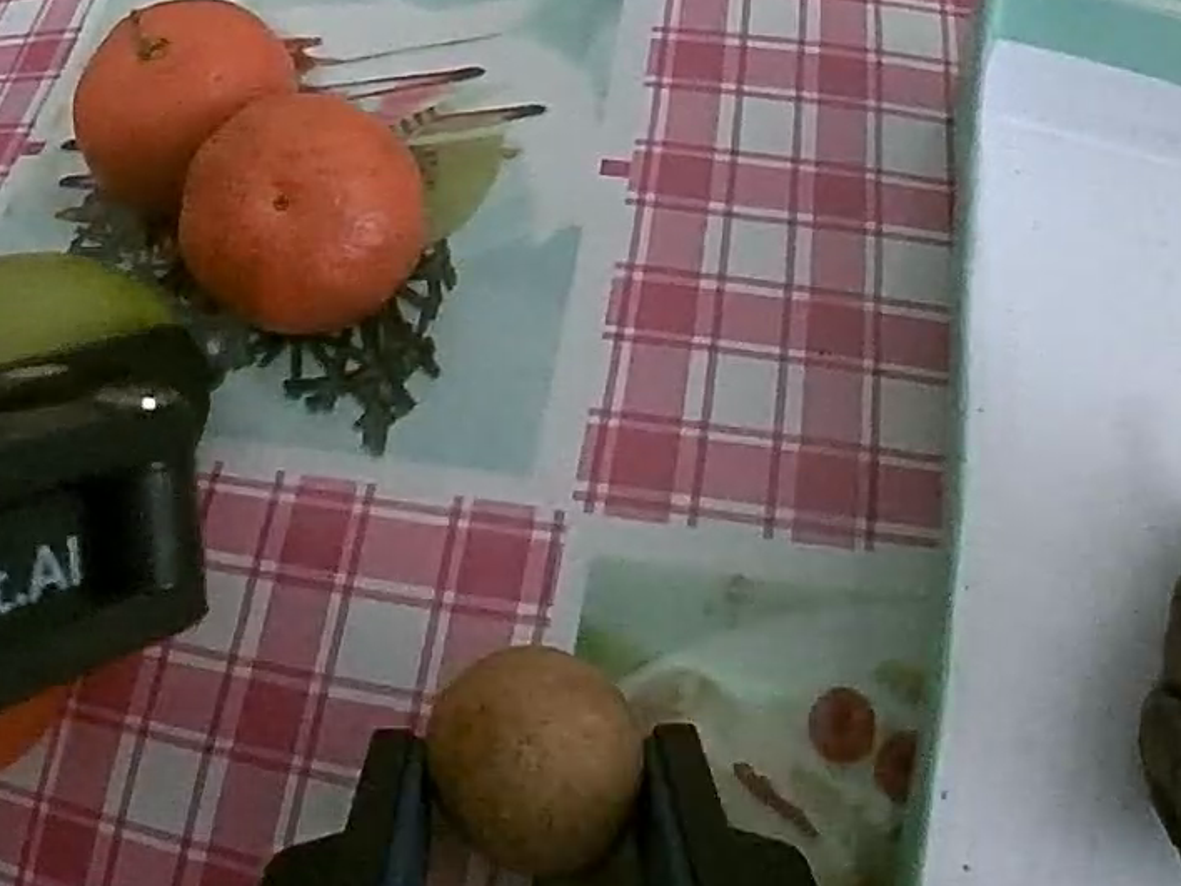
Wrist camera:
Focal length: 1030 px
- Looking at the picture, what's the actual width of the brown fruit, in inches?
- It's about 0.9 inches across.
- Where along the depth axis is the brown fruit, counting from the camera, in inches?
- Somewhere near 4.3 inches.
